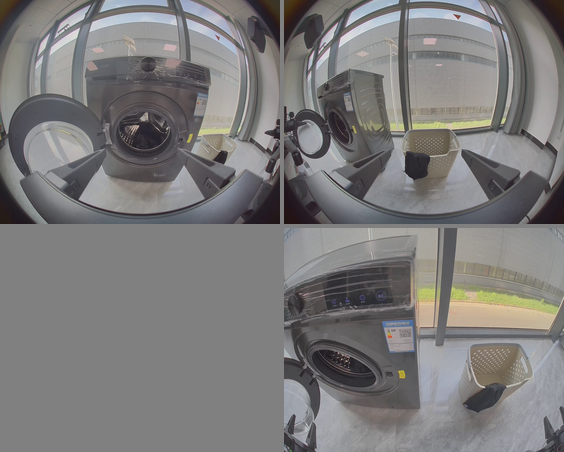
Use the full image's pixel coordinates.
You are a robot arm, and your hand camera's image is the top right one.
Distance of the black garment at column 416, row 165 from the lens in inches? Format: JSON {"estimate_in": 14.8}
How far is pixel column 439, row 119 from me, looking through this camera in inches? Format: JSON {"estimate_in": 41.1}
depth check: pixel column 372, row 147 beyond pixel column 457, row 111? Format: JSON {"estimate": false}
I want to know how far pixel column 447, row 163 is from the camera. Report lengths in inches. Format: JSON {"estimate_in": 17.0}
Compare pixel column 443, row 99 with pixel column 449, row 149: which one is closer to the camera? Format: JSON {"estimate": "pixel column 449, row 149"}
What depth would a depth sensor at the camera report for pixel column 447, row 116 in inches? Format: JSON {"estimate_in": 40.6}
